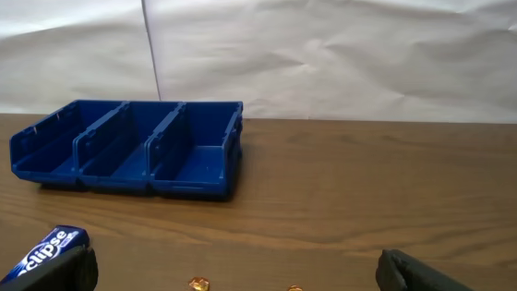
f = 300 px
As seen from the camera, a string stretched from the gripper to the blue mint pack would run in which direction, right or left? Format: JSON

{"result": "left"}

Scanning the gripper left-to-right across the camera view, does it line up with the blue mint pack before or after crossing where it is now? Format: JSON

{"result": "before"}

